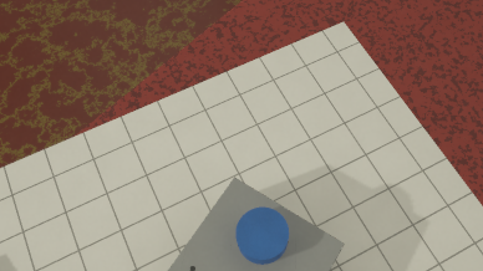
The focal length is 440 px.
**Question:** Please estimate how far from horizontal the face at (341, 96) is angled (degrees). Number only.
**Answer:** 0

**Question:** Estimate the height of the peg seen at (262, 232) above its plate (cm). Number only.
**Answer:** 1.7

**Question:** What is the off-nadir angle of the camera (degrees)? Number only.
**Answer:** 27

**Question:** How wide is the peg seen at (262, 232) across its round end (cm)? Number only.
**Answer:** 3.6

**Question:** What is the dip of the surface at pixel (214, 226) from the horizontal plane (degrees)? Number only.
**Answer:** 0

